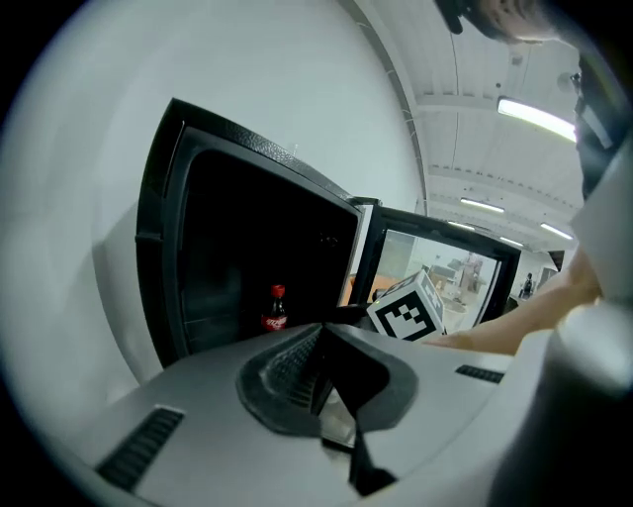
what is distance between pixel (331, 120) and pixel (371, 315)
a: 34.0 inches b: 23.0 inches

a

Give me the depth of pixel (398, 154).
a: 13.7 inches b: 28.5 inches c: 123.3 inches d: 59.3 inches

d

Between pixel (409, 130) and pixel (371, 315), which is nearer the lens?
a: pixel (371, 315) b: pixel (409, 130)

a

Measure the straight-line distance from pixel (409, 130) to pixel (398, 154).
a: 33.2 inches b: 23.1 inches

a

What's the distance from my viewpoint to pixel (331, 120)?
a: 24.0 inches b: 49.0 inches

a

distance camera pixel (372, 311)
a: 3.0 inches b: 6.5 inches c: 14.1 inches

b

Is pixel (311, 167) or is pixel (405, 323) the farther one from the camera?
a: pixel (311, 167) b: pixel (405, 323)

a

